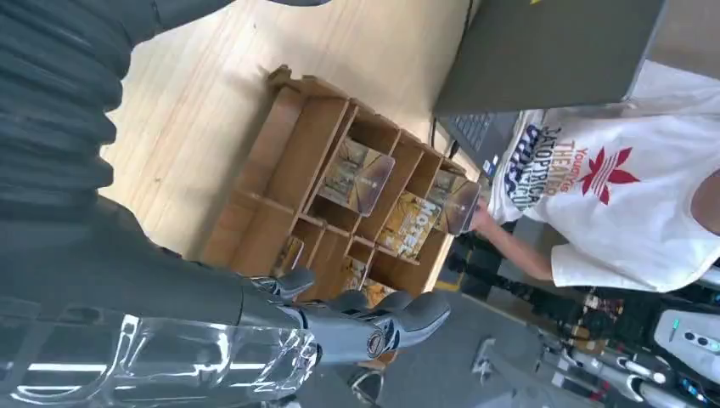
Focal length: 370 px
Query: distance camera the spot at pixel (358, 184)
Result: approx. 12.3 in
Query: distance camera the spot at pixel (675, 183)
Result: approx. 26.7 in
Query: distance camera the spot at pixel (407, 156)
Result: approx. 13.4 in
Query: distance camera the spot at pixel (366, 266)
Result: approx. 12.6 in
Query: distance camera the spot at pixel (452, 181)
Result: approx. 13.8 in
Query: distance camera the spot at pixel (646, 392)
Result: approx. 63.0 in
